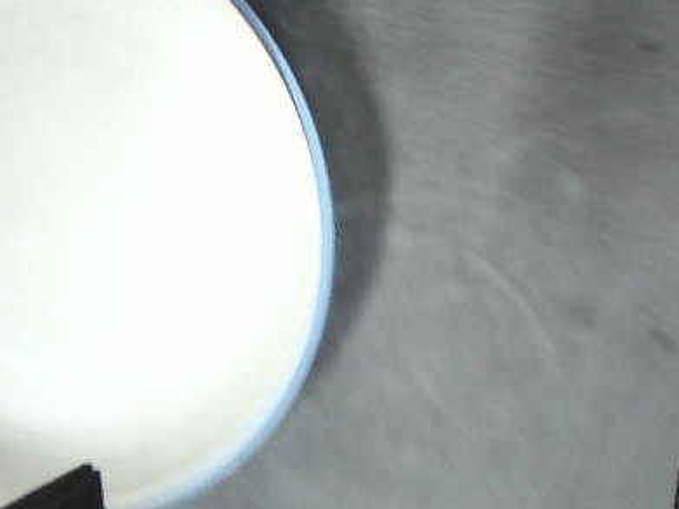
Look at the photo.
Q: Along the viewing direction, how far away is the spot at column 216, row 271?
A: About 26.0 centimetres.
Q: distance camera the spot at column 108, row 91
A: Approximately 26.2 centimetres.
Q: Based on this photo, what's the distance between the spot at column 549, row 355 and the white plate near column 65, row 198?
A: Best guess: 16.9 centimetres.
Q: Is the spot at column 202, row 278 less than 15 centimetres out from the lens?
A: No
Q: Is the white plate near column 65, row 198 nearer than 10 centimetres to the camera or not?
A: No
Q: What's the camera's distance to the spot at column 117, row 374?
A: It's roughly 27.6 centimetres from the lens.
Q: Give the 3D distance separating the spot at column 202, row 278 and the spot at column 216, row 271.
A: About 0.6 centimetres apart.
